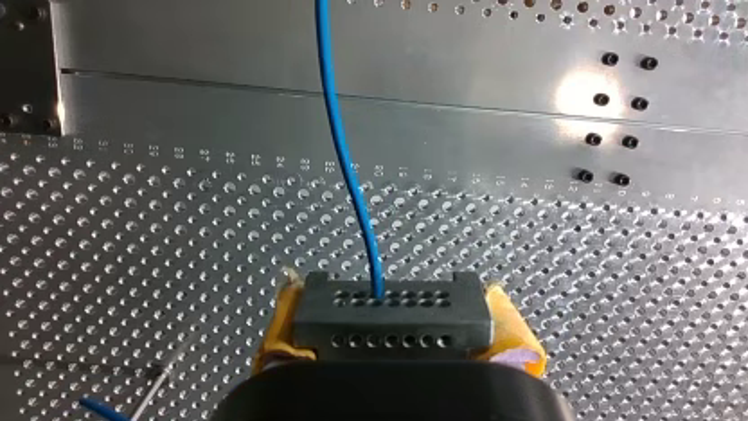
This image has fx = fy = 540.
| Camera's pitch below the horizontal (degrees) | 74 |
